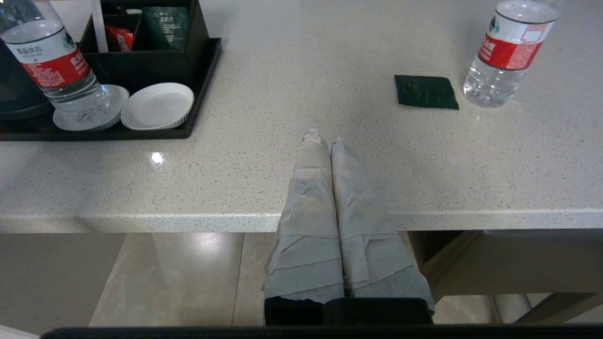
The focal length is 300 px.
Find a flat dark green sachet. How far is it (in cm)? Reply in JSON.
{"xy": [426, 92], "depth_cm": 45.2}
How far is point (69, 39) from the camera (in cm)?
36.9
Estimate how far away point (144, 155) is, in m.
0.393
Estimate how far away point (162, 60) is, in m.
0.441
